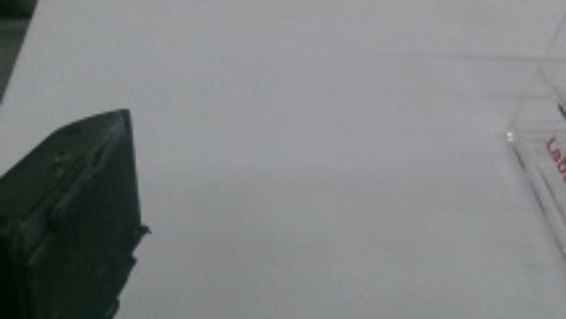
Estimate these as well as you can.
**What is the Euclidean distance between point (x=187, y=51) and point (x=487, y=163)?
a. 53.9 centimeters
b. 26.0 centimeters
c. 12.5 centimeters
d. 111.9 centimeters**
c. 12.5 centimeters

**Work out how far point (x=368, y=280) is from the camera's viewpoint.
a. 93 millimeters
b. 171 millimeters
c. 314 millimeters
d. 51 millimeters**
b. 171 millimeters

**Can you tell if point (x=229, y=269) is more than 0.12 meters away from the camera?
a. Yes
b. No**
a. Yes

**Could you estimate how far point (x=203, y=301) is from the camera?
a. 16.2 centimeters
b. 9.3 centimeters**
a. 16.2 centimeters

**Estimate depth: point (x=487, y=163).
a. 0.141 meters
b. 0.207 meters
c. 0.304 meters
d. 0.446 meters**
b. 0.207 meters

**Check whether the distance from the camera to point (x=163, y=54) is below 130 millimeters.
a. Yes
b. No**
b. No

